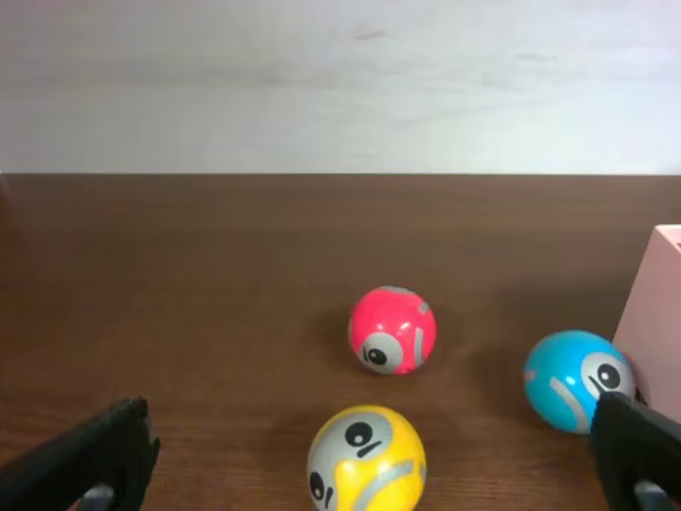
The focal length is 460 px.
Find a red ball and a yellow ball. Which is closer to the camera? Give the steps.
Red ball: pixel (393, 321), depth ≈ 29.1 cm
Yellow ball: pixel (368, 456), depth ≈ 20.3 cm
Comparison: 20.3 < 29.1
Closer to the camera: yellow ball
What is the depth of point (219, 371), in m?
0.325
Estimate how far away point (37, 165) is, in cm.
63.5
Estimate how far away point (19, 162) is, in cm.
63.4
